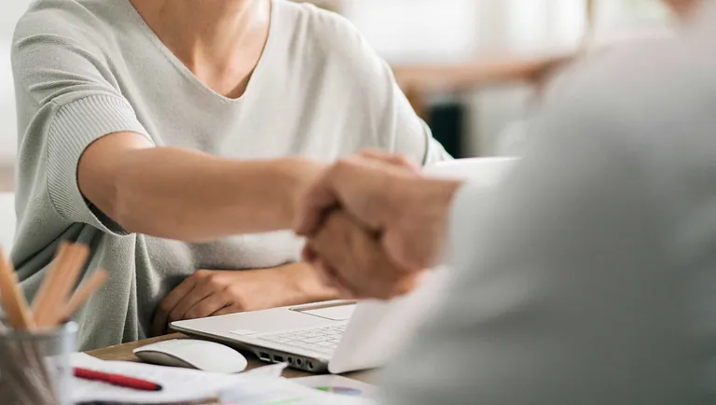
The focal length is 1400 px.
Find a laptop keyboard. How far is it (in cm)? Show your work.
Position in the image: (309, 338)
Endpoints: (254, 337), (342, 335)
Apparent size = √((342 − 254)² + (337 − 335)²) = 88 px
Actual size ≈ 8.5 cm
Distance = focal length × actual size ÷ apparent size = 1400 × 8.5 ÷ 88 = 135.2 cm
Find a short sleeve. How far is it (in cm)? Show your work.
Position in the image: (64, 113)
Endpoints: (51, 27), (81, 221)
Apparent size = √((81 − 51)² + (221 − 27)²) = 196 px
Actual size ≈ 21.4 cm
Distance = focal length × actual size ÷ apparent size = 1400 × 21.4 ÷ 196 = 152.9 cm
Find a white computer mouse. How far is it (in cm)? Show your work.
Position in the image: (193, 356)
Endpoints: (134, 349), (247, 362)
Apparent size = √((247 − 134)² + (362 − 349)²) = 114 px
Actual size ≈ 10.4 cm
Distance = focal length × actual size ÷ apparent size = 1400 × 10.4 ÷ 114 = 127.7 cm
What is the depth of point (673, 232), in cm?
80.9
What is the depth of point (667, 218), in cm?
80.7
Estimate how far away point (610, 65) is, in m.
0.838
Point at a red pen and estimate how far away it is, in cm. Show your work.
Position in the image: (117, 380)
Endpoints: (74, 371), (160, 388)
Apparent size = √((160 − 74)² + (388 − 371)²) = 88 px
Actual size ≈ 7.4 cm
Distance = focal length × actual size ÷ apparent size = 1400 × 7.4 ÷ 88 = 117.7 cm
